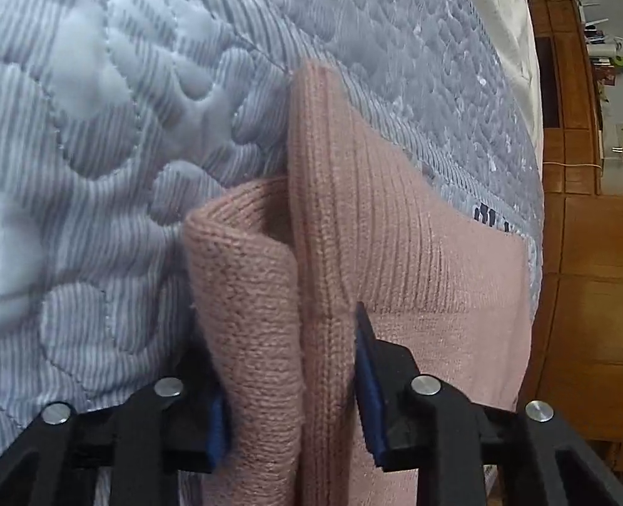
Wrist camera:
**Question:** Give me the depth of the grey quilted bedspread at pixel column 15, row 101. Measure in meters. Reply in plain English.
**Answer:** Seen from the camera, the grey quilted bedspread at pixel column 15, row 101 lies at a depth of 0.046m.

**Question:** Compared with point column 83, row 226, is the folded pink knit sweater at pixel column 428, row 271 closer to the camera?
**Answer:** nope

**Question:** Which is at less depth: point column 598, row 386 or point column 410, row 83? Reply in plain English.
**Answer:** When point column 598, row 386 and point column 410, row 83 are compared by distance to the camera, the closer is point column 410, row 83.

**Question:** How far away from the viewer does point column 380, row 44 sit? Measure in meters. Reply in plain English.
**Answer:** Relative to the camera, point column 380, row 44 sits at a depth of 0.166m.

